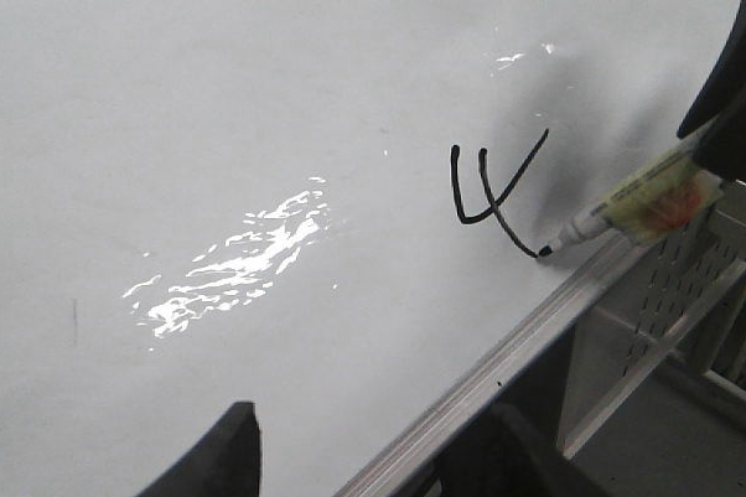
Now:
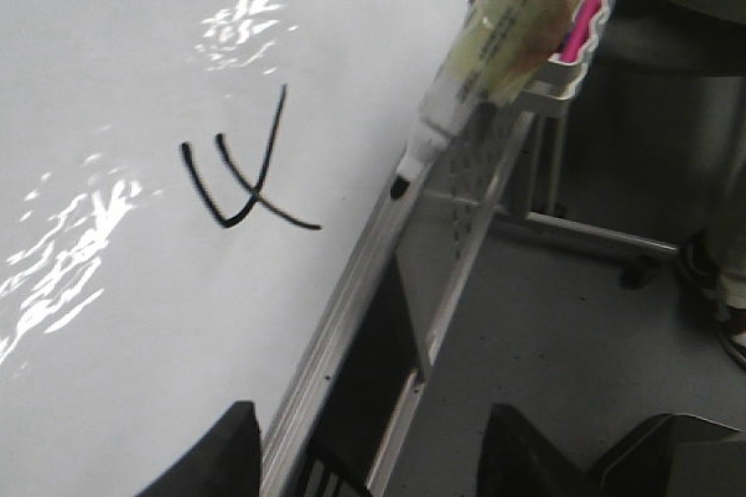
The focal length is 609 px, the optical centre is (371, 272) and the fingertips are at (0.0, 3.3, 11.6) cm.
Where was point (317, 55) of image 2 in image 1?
[582, 116]
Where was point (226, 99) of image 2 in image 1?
[498, 124]
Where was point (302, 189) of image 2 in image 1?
[532, 217]
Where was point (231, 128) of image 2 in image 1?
[495, 147]
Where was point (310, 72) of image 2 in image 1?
[571, 128]
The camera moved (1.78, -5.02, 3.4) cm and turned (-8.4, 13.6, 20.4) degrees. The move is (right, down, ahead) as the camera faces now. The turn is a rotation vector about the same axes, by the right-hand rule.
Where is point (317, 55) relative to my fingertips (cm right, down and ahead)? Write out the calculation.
Same point in image 1: (582, 116)
Lens distortion: small
With the camera's turn undone = (582, 116) rotated by (8.4, -13.6, -20.4) degrees = (356, -14)
Disparity in y = -14 - 55 = -69 px
Pixels from centre = -14 - 272 = -286 px
Depth = (focal length * move down - pixels from centre * move ahead) / disparity = (609 * (-5.02) - (-286) * 3.4) / (-69) = (-3057.18 - (-972.4)) / (-69) = -2084.78 / (-69) = 30.2 cm
Right of the camera = (x - centre x) * depth / focal length = (317 - 371) * 30.2 / 609 = -2.7 cm
Down from the camera = (y - centre y) * depth / focal length = (55 - 272) * 30.2 / 609 = -10.8 cm
From the fingertips = (right, down, depth) - fingertips = (-2.7, -10.8, 30.2) - (0.0, 3.3, 11.6) = (-2.7, -14.1, 18.6) cm
Between the fingers? no
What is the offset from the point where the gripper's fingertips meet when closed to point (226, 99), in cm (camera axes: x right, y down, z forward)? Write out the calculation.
Same point in image 1: (498, 124)
Lens distortion: small
With the camera's turn undone = (498, 124) rotated by (8.4, -13.6, -20.4) degrees = (279, 18)
Disparity in y = 18 - 99 = -81 px
Pixels from centre = 18 - 272 = -254 px
Depth = (focal length * move down - pixels from centre * move ahead) / disparity = (609 * (-5.02) - (-254) * 3.4) / (-81) = (-3057.18 - (-863.6)) / (-81) = -2193.58 / (-81) = 27.1 cm
Right of the camera = (x - centre x) * depth / focal length = (226 - 371) * 27.1 / 609 = -6.5 cm
Down from the camera = (y - centre y) * depth / focal length = (99 - 272) * 27.1 / 609 = -7.7 cm
From the fingertips = (right, down, depth) - fingertips = (-6.5, -7.7, 27.1) - (0.0, 3.3, 11.6) = (-6.5, -11.0, 15.5) cm
Between the fingers? no
